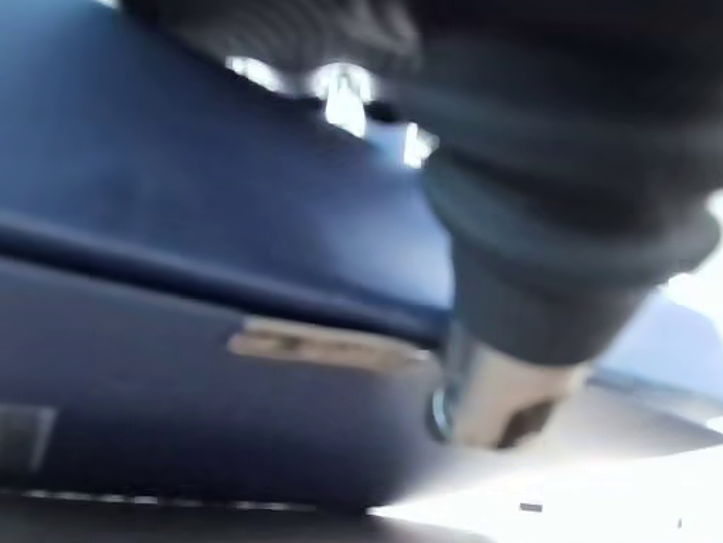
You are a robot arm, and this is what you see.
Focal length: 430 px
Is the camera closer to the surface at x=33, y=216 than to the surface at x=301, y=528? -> Yes
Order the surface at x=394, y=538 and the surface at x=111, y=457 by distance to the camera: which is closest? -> The surface at x=111, y=457
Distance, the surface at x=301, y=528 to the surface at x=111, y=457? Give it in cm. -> 6.6 cm
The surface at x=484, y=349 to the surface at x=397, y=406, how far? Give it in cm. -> 6.2 cm
